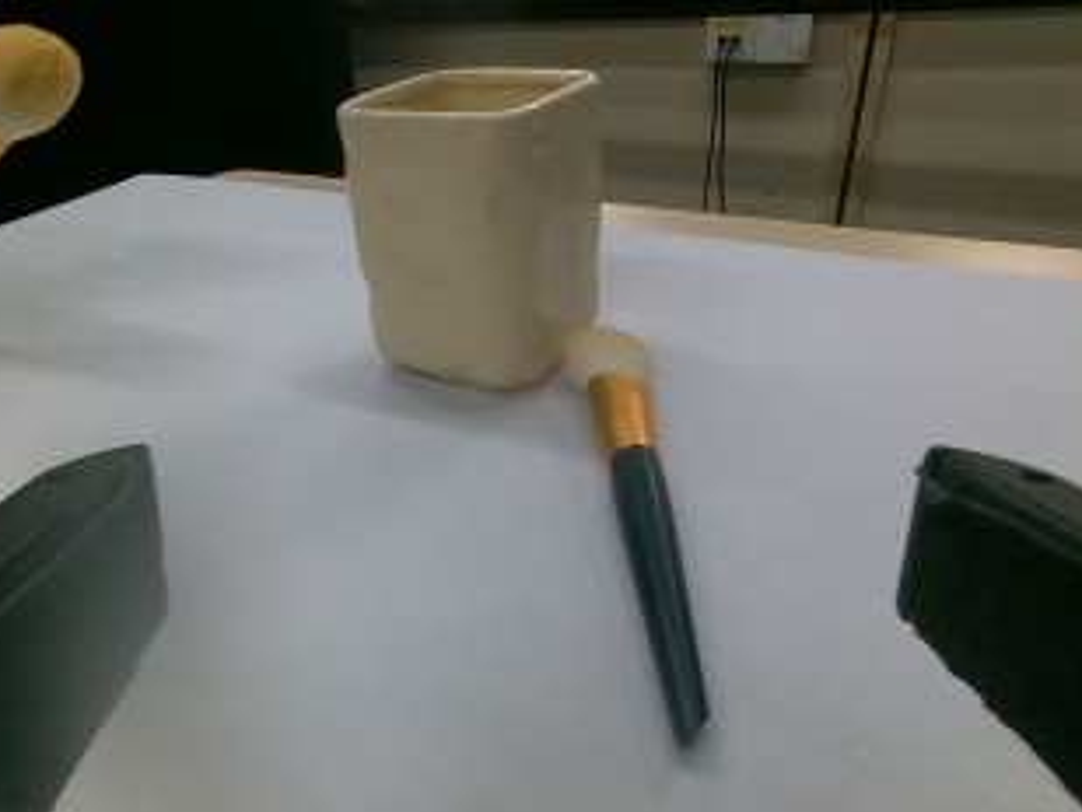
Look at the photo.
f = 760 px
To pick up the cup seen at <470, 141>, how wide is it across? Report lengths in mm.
97
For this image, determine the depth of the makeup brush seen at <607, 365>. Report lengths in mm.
286
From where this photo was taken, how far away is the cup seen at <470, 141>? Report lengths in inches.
9.8
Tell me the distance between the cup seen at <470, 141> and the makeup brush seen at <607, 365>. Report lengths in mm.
95
